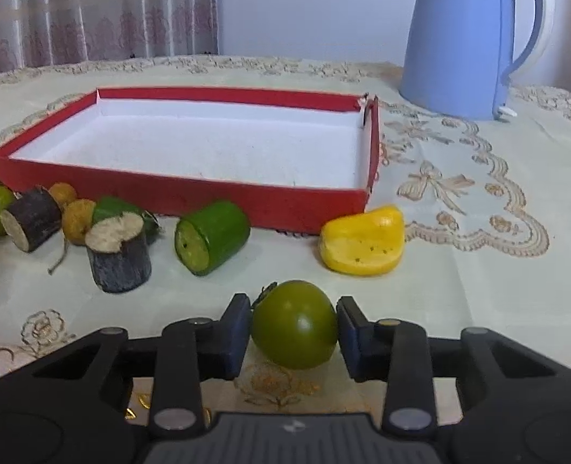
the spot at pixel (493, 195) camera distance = 30.3 centimeters
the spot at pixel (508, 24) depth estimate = 39.0 centimeters
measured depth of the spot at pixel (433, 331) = 19.1 centimeters
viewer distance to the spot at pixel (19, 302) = 19.5 centimeters
